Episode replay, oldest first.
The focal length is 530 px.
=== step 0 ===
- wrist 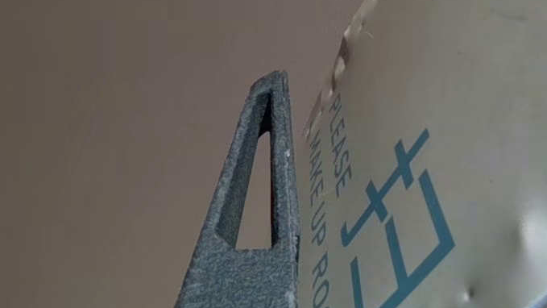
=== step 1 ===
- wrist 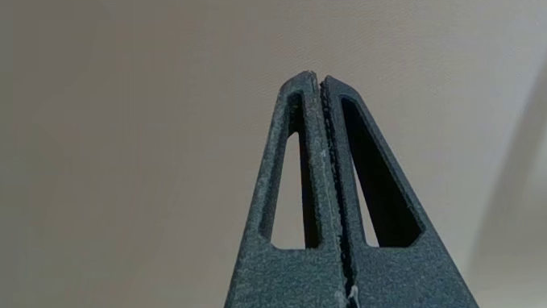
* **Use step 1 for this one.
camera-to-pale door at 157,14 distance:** 40.3cm
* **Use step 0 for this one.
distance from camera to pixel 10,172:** 37.9cm
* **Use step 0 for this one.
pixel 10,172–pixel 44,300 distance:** 18.2cm
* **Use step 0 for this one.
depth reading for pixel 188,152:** 35.0cm
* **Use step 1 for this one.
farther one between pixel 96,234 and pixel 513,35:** pixel 96,234
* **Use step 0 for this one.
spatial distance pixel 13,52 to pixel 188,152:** 12.2cm
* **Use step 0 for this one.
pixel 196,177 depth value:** 36.6cm
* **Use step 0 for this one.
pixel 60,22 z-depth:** 28.4cm
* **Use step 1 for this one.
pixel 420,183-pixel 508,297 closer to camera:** pixel 420,183
